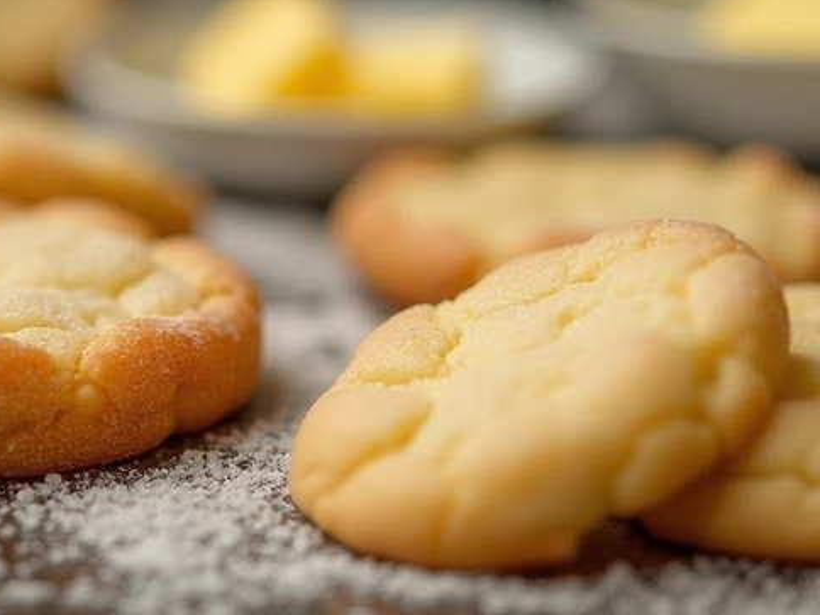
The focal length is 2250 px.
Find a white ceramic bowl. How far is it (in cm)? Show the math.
Position in the image: (329, 143)
Edges: (80, 107), (598, 61)
Size in the image = √((598 − 80)² + (107 − 61)²) = 520 px
True size ≈ 11.0 cm
Distance = focal length × true size / size in the image = 2250 × 11.0 / 520 = 47.6 cm
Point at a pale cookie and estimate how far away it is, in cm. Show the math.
Position in the image: (544, 400)
Edges: (304, 509), (781, 295)
Size in the image = √((781 − 304)² + (509 − 295)²) = 523 px
True size ≈ 7.2 cm
Distance = focal length × true size / size in the image = 2250 × 7.2 / 523 = 31.0 cm
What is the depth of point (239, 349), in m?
0.343
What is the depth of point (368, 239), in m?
0.400
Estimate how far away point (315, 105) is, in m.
0.456
